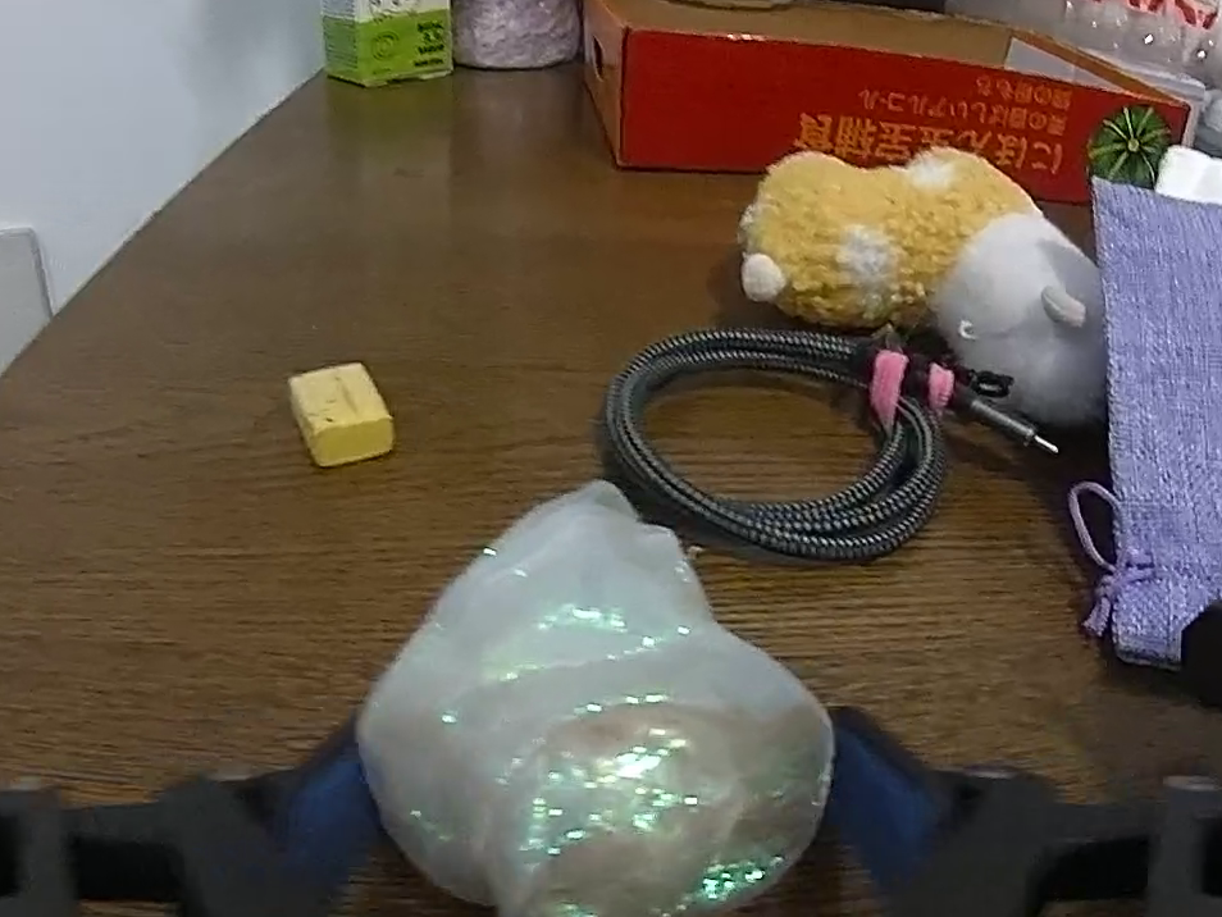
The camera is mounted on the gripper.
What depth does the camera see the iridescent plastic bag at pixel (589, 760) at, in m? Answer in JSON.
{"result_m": 0.104}
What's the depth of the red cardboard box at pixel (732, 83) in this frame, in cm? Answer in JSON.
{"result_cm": 42.6}
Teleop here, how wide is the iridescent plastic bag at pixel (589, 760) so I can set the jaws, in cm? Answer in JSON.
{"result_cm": 4.9}
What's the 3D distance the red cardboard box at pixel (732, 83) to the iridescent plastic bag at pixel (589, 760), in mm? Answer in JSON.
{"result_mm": 397}
